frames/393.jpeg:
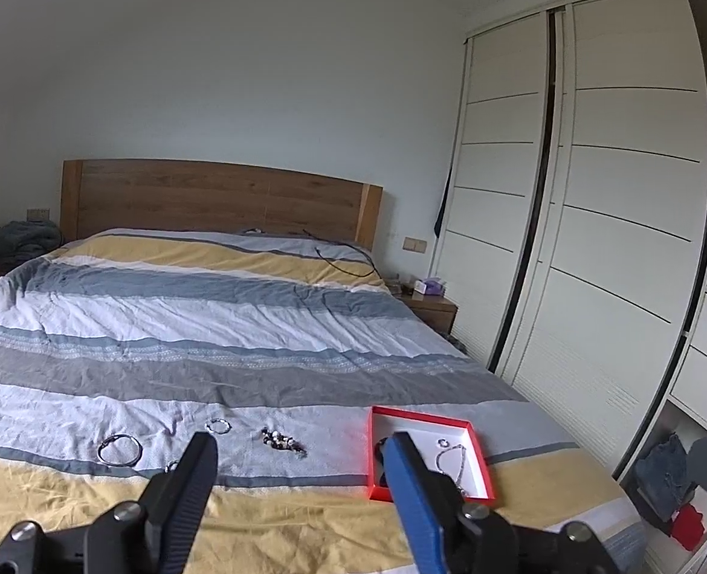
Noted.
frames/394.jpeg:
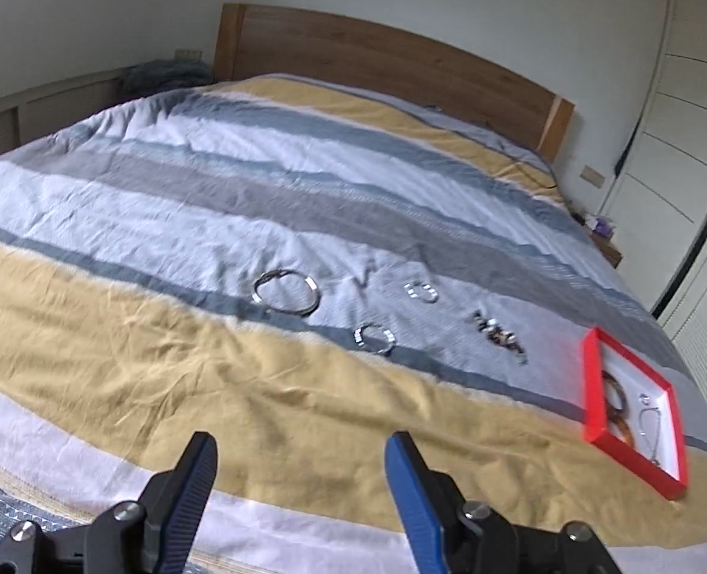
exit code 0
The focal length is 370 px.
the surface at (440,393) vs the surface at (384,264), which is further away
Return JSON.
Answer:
{"answer": "surface at (384,264)"}
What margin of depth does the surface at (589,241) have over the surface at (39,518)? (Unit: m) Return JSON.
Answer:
{"answer_m": 0.99}
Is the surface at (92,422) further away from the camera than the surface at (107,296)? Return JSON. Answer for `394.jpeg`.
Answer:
{"answer": false}
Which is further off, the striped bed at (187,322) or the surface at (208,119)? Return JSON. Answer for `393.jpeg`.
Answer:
{"answer": "surface at (208,119)"}
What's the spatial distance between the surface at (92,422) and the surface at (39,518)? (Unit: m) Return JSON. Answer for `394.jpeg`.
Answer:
{"answer_m": 0.09}
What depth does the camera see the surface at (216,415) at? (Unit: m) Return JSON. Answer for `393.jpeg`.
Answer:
{"answer_m": 0.59}
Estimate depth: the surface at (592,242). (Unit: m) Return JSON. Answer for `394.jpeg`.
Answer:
{"answer_m": 1.14}
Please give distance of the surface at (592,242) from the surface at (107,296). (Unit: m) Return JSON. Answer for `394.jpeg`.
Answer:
{"answer_m": 1.40}
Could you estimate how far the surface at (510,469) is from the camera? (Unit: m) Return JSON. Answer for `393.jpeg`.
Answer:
{"answer_m": 0.59}
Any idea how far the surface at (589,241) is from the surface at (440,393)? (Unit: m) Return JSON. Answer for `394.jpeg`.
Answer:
{"answer_m": 1.13}
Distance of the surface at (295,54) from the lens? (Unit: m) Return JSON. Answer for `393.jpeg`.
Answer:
{"answer_m": 1.90}
